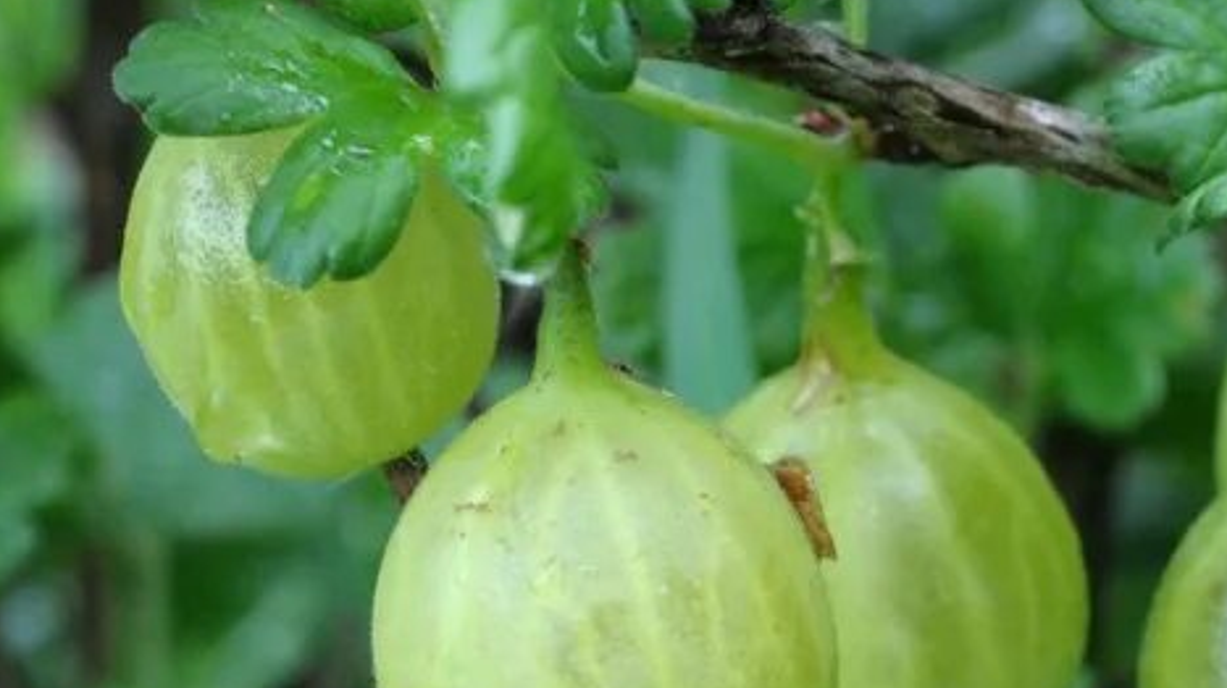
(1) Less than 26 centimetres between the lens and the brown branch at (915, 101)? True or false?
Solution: True
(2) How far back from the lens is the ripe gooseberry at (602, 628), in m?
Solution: 0.182 metres
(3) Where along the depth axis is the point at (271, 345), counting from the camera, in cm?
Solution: 18.6 centimetres
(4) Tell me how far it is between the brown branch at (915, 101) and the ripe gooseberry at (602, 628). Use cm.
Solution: 2.9 centimetres
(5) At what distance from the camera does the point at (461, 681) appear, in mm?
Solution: 184 millimetres
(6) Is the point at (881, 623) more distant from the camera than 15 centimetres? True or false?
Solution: True
